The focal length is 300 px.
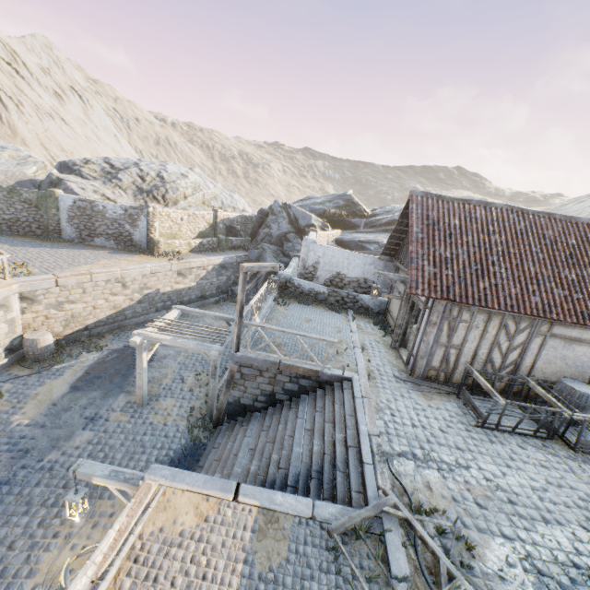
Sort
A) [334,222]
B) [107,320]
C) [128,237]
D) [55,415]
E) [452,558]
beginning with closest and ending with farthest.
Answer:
[452,558] → [55,415] → [107,320] → [128,237] → [334,222]

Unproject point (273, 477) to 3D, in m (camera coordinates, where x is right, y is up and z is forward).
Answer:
(-0.54, -4.51, 7.30)

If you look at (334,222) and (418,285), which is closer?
(418,285)

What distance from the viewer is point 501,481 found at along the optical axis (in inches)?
254

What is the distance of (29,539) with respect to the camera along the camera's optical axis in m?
6.85

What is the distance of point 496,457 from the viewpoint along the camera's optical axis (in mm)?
7102

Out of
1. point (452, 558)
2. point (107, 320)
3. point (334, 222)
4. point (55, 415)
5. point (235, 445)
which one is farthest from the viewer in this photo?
point (334, 222)

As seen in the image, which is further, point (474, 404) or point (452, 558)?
point (474, 404)

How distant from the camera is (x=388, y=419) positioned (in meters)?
7.79

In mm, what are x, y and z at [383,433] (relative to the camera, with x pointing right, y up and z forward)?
(2170, -3419, 7270)

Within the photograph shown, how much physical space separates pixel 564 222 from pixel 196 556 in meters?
14.1

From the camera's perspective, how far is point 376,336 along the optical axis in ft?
42.1

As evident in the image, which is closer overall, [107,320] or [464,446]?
[464,446]

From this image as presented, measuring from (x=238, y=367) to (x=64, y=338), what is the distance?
1028 cm

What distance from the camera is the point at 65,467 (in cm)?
859

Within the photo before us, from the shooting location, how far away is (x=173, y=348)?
1556cm

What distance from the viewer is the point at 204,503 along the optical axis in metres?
5.04

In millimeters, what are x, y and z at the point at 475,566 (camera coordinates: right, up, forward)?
(2897, -4364, 4742)

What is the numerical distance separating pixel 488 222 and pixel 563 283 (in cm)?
292

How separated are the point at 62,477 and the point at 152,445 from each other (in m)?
2.35

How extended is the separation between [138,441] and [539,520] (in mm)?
10771

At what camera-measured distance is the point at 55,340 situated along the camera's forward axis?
14031mm

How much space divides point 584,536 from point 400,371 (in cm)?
538
